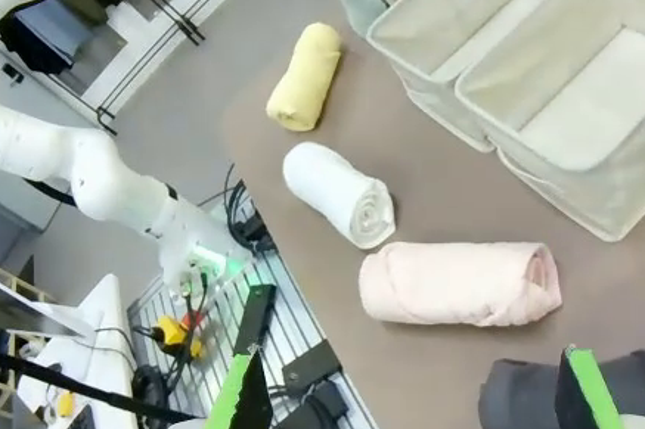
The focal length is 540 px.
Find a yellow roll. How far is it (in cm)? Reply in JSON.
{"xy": [297, 102], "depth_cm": 89.4}
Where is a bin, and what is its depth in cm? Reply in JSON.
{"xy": [633, 40], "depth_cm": 66.8}
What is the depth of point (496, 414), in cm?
46.1
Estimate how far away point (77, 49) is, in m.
3.539
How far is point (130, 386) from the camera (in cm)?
102.6
